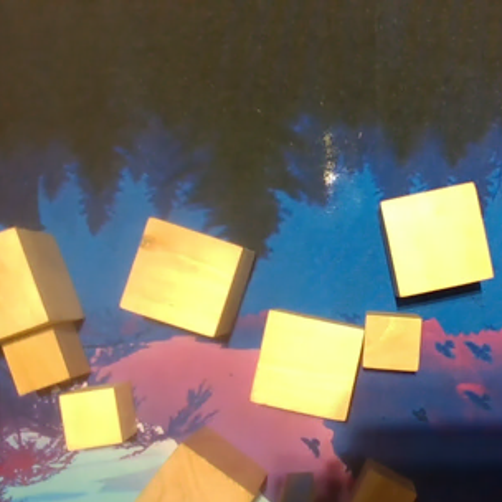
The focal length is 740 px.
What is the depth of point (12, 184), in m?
0.425
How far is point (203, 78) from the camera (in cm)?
42.3
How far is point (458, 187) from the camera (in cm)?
37.7
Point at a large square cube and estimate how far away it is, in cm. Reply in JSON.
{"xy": [309, 345], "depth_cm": 37.9}
